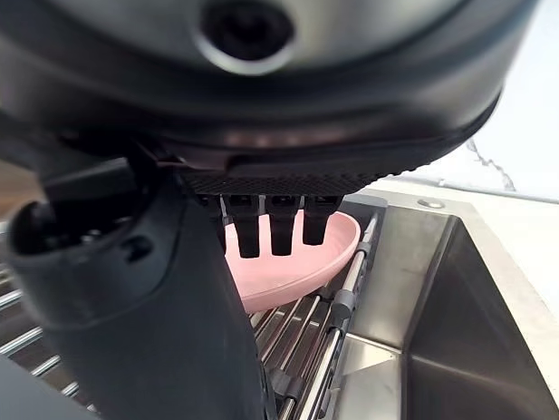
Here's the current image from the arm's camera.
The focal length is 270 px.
### For the point at (539, 75) and the point at (280, 170), which is farther from the camera?
A: the point at (539, 75) B: the point at (280, 170)
A

### how far away is the point at (232, 188) from the camera in this shot
A: 3.1in B: 0.3in C: 0.7in D: 1.4in
A

### What's the distance from my viewpoint to the point at (227, 391)?
A: 1.4in B: 2.7in C: 5.1in D: 9.8in
B

### What distance is the point at (321, 80) from the camera at?
A: 4.0in B: 1.9in
B

### What's the distance to the point at (208, 13) from the camera position?
A: 7.4in B: 3.4in C: 1.6in D: 0.7in
C

### How far off is the point at (305, 99) from whoever took this picture?
A: 1.4in B: 1.9in
B

